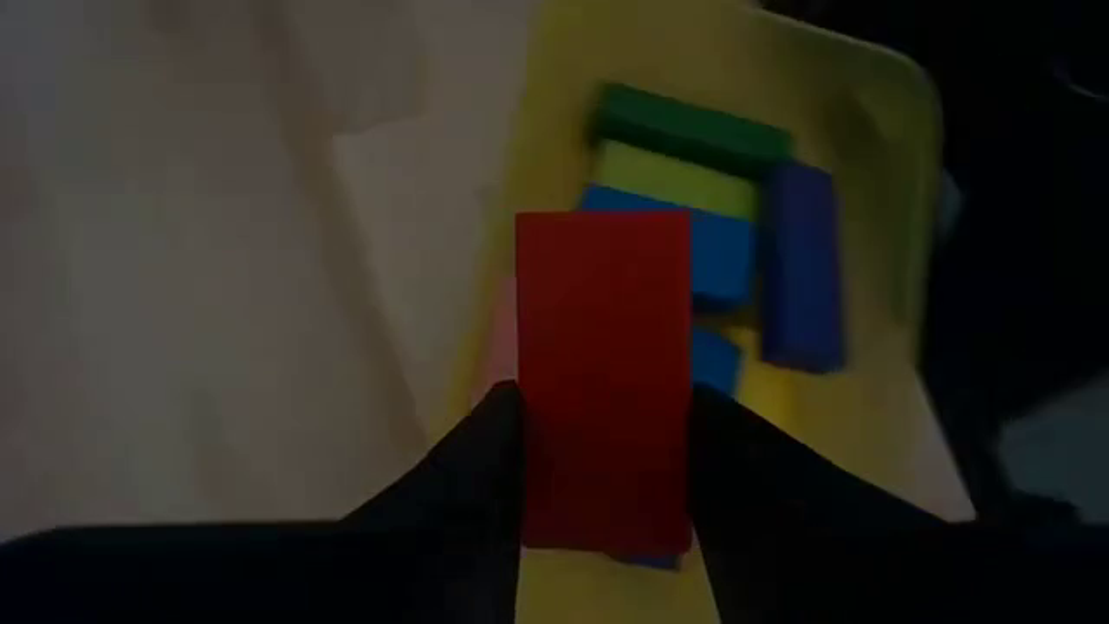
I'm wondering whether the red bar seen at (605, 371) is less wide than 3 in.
yes
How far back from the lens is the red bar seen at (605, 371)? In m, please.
0.093 m
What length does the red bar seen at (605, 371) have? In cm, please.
5.7 cm
